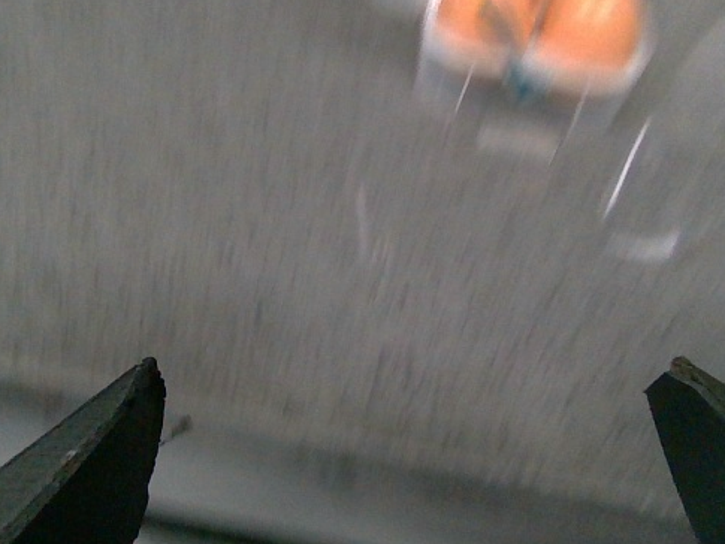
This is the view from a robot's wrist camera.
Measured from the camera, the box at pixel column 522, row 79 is 25.2 cm away.
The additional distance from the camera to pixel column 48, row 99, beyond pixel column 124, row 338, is 7.2 cm.
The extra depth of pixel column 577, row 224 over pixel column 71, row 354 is 5.0 cm.
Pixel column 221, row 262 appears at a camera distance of 21.7 cm.
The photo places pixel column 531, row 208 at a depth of 24.5 cm.
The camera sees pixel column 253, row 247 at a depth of 22.2 cm.
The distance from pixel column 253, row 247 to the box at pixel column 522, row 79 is 13.4 cm.
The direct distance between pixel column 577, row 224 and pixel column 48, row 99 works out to 24.0 cm.
